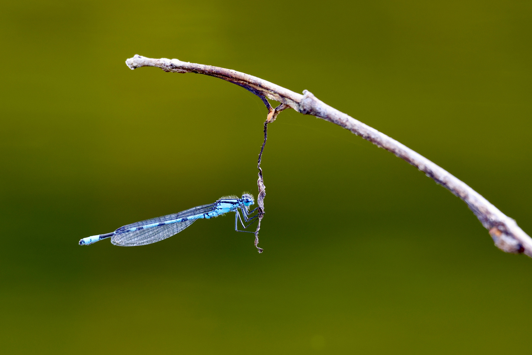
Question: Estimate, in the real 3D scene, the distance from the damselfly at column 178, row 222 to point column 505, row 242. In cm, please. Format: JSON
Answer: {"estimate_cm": 5.3}

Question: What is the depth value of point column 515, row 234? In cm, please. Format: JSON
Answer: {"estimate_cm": 3.0}

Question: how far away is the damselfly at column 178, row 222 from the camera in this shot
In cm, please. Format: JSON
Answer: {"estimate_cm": 7.1}

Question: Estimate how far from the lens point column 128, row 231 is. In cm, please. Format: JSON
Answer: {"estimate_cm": 7.1}

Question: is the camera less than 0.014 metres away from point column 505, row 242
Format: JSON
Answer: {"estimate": false}

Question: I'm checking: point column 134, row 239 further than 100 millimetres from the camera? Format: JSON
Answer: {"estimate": false}

